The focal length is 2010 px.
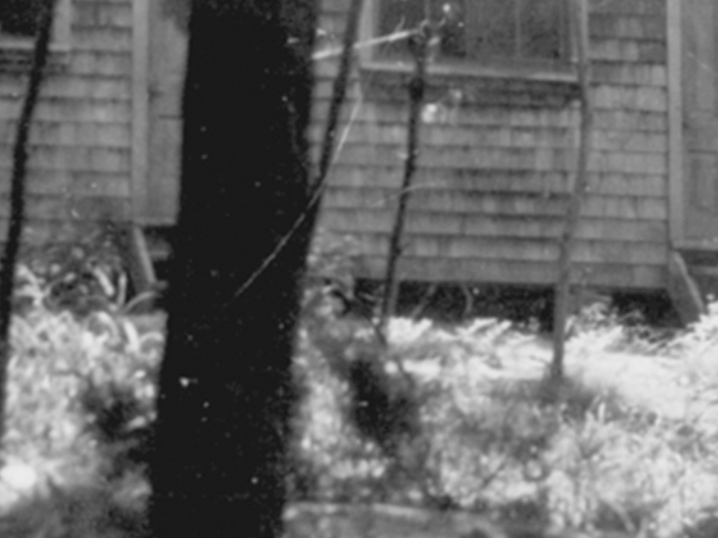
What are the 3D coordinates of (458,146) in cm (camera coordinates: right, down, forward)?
(79, -98, 1608)

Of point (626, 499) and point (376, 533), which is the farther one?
point (626, 499)

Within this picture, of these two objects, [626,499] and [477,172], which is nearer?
[626,499]

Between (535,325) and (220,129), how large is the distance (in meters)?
11.0

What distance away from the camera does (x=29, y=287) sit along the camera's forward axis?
983 cm

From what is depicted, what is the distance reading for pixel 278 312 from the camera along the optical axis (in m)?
5.58

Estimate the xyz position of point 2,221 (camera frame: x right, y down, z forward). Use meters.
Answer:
(-2.66, -0.35, 14.98)

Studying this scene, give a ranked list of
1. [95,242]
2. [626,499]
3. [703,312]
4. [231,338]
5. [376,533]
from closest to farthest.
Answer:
[231,338] < [376,533] < [626,499] < [95,242] < [703,312]

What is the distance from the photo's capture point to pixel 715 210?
1706cm

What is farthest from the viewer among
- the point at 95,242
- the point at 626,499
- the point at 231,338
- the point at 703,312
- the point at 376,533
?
the point at 703,312

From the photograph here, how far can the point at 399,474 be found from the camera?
876 centimetres

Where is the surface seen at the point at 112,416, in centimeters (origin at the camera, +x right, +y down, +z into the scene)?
(-107, 64, 876)

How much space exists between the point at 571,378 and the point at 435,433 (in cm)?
231

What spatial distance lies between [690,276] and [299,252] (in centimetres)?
1123

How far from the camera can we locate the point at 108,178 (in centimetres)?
1516

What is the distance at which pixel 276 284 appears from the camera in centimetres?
556

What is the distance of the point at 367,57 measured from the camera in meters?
15.7

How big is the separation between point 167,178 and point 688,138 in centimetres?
456

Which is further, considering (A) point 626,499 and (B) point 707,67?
(B) point 707,67

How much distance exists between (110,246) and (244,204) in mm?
8065

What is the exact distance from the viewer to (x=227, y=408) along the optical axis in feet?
18.1

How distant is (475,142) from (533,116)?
22.1 inches

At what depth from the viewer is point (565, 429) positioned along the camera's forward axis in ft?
31.7
